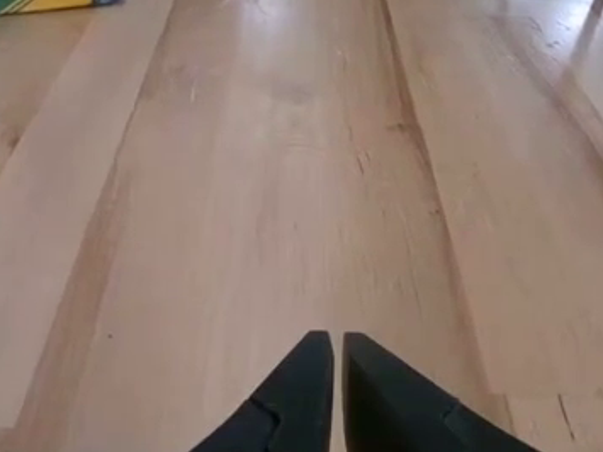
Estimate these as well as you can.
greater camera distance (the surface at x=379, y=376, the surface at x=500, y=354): the surface at x=500, y=354
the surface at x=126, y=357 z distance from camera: 16.9 cm
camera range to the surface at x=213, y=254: 20.2 cm
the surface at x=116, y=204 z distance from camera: 22.0 cm
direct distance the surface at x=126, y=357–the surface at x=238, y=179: 9.3 cm
